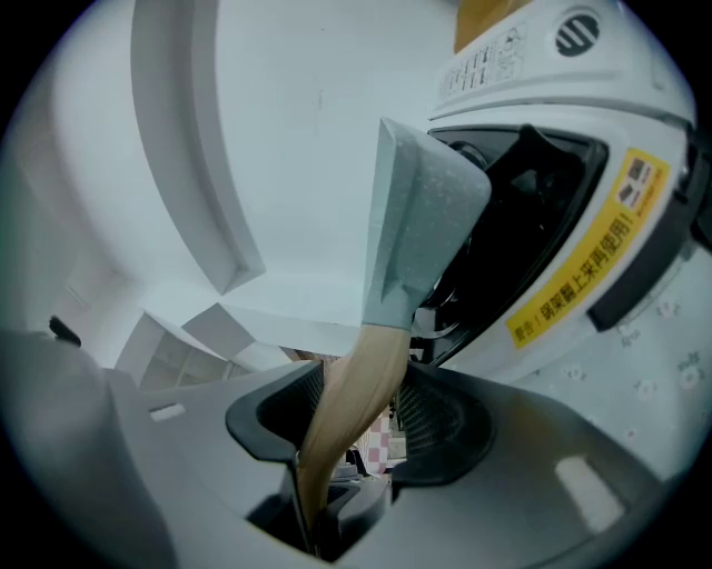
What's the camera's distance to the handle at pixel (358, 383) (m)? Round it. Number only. 0.08
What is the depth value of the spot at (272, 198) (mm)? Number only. 434
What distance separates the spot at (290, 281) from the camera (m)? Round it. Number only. 0.66
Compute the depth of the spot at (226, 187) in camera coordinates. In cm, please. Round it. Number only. 40
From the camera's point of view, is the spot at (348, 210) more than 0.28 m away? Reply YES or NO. YES
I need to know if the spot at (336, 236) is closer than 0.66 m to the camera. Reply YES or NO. YES
